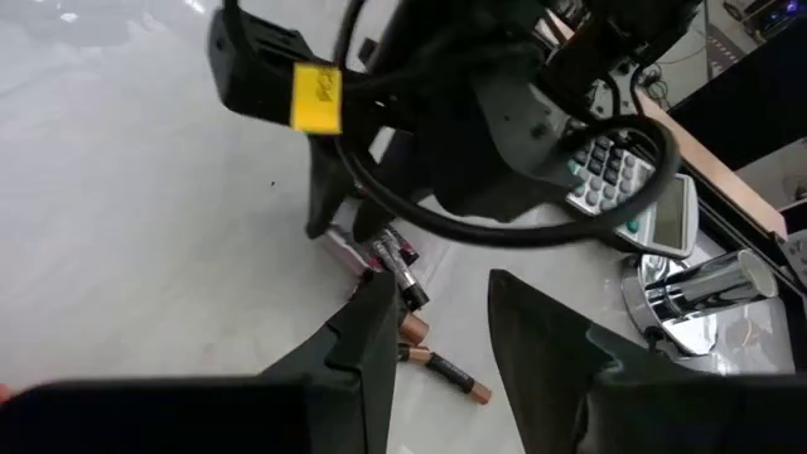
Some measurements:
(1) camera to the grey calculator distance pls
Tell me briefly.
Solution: About 35.3 cm from the camera.
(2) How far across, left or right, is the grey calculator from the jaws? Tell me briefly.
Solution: Something like 21.2 cm to the right.
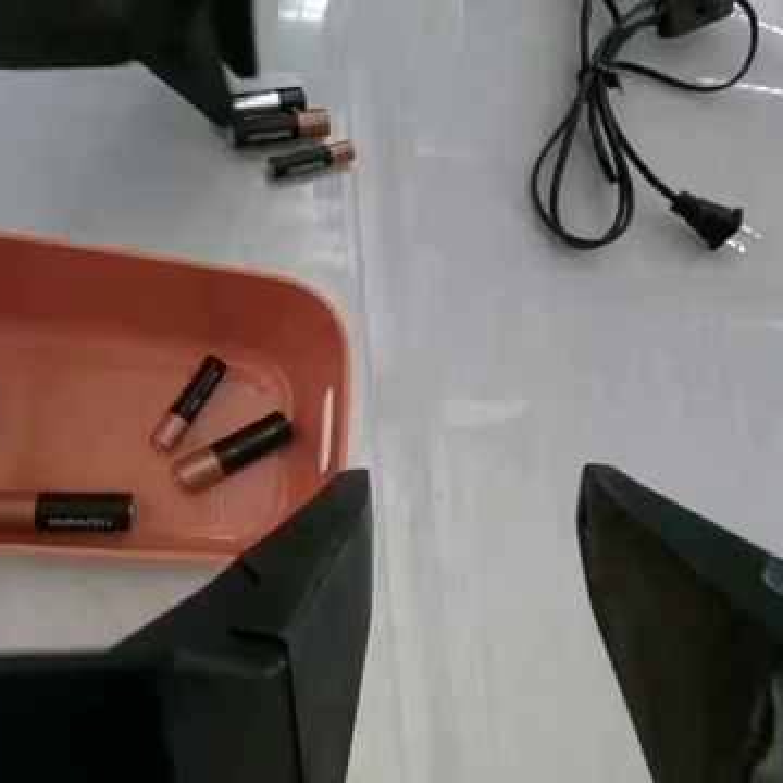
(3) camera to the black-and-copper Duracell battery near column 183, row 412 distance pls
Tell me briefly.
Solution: About 27.9 cm from the camera.
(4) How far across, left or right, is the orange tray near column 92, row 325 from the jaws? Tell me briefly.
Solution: Something like 13.8 cm to the left.
